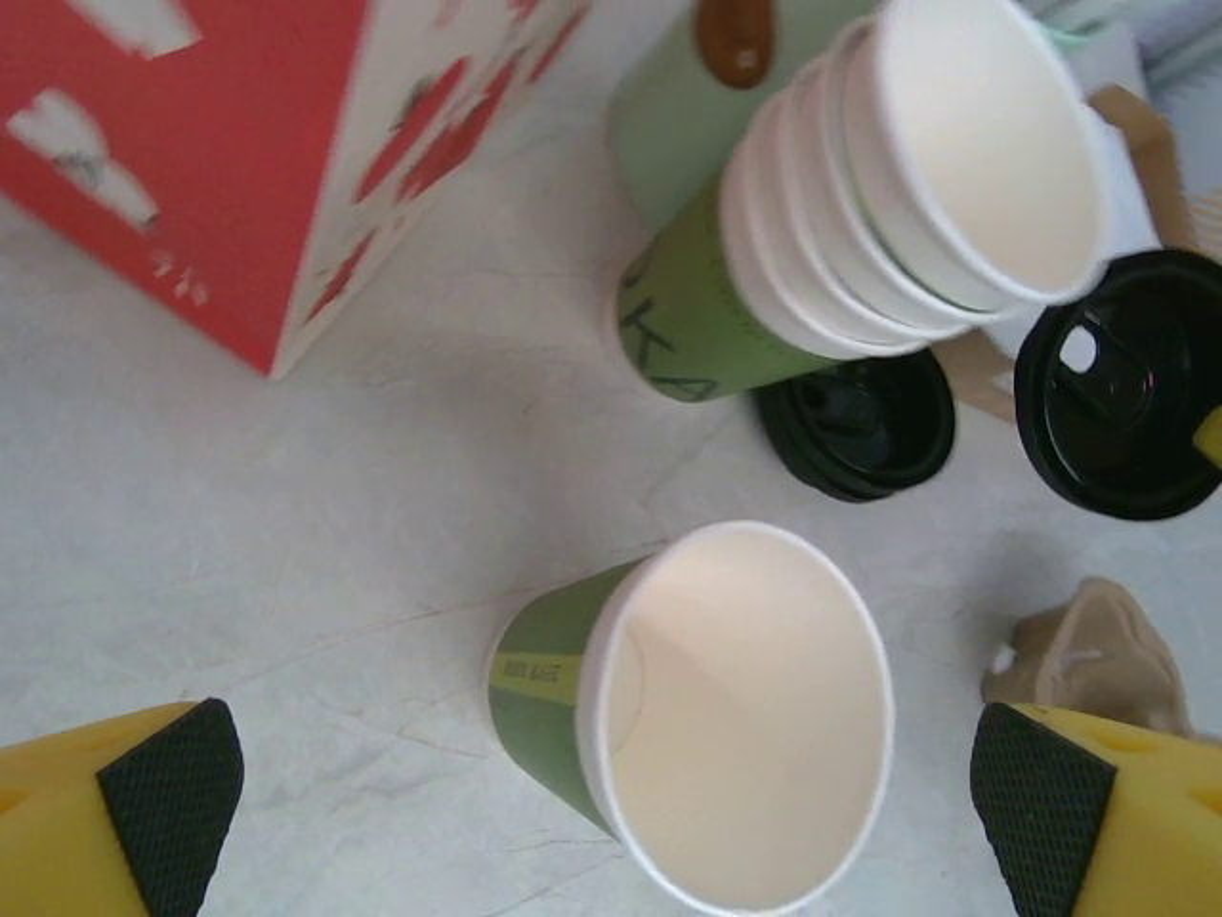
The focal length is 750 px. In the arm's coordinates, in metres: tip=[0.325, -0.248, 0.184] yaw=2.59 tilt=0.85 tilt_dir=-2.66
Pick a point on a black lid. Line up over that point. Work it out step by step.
Black lid: at (1110, 425)
Where the gripper would land: (336, 691)
Error right in the picture ≈ 0.224 m
Error up in the picture ≈ 0.084 m
Picture right, in the arm's axes = (cos(yaw), sin(yaw)) = (cos(2.59), sin(2.59)) = (-0.852, 0.524)
Picture up, in the arm's axes = (-sin(yaw), cos(yaw)) = (-0.524, -0.852)
Move = error right × picture right + error up × picture up = 0.224 × (-0.852, 0.524) + 0.084 × (-0.524, -0.852) = (-0.235, 0.046) m
New position = tip + move = (0.325, -0.248) + (-0.235, 0.046) = (0.090, -0.202) m
Distance to move = √((-0.235)² + 0.046²) = 0.239 m
Lined up already (within 0.02 m)? 0.239 ≥ 0.02, so no
